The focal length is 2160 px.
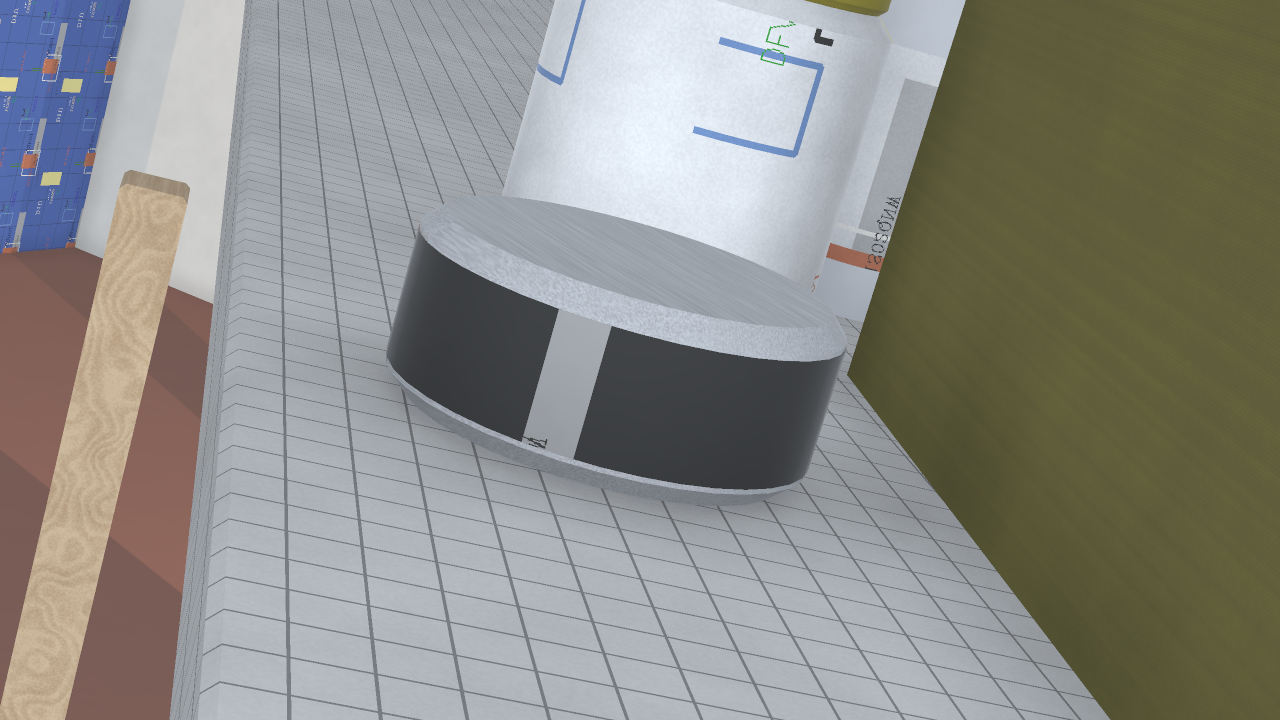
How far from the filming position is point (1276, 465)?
0.31 metres

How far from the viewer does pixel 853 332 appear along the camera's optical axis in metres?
0.59

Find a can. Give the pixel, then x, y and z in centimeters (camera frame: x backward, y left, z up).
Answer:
(613, 351), at (-37.4, 0.5, 0.1)

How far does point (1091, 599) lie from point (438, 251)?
5.16 inches

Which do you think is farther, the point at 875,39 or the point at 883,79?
the point at 883,79

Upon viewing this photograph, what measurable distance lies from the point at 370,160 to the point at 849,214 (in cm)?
14.3

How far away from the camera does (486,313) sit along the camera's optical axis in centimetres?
38.1

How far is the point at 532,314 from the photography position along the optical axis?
37.7 cm

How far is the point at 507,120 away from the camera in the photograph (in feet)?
2.59

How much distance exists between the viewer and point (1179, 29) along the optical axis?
0.38 metres

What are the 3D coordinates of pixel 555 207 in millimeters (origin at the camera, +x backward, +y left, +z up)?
(-441, 17, 31)

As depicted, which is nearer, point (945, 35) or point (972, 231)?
point (972, 231)

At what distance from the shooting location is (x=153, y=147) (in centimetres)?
380.8

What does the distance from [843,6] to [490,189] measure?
163 millimetres

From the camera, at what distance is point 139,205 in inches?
62.17

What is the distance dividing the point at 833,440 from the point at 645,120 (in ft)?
0.31

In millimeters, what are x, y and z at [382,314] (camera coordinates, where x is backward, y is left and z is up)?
(-461, 55, 10)

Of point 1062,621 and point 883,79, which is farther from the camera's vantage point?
point 883,79
